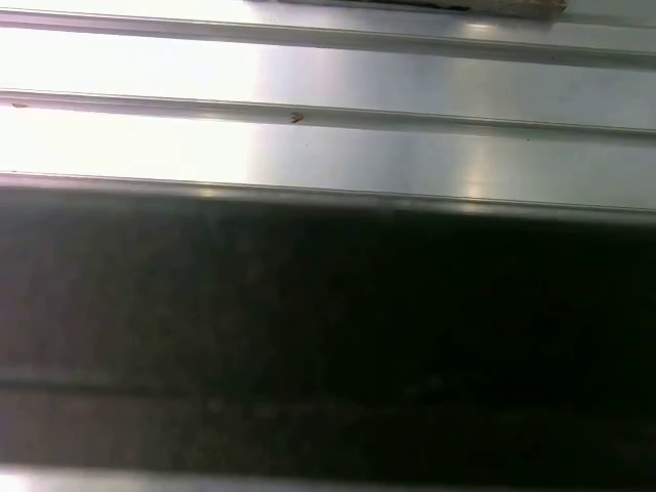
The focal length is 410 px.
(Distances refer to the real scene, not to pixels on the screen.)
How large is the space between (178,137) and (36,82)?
0.073m

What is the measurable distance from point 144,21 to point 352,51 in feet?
0.336

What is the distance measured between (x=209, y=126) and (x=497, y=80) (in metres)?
0.141

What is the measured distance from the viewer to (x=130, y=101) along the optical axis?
7.62 inches

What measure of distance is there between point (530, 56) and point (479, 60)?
0.088 ft

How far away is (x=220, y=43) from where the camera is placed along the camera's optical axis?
196 millimetres

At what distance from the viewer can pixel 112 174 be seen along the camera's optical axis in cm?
18.9

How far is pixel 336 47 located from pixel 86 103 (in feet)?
0.405

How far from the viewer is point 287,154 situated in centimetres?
19.3

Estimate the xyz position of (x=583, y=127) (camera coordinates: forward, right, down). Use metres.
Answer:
(0.194, 0.124, -0.059)

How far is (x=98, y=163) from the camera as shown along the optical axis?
0.623 feet

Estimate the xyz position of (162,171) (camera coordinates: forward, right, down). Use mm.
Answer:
(190, -77, -37)

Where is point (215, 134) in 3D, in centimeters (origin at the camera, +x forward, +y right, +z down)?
(19.4, -5.2, -5.5)

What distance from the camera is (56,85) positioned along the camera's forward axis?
0.629 ft

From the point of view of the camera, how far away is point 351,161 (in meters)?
0.193

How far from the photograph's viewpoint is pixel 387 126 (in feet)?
0.642

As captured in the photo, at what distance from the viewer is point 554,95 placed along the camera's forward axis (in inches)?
7.72

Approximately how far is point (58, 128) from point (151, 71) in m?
0.052
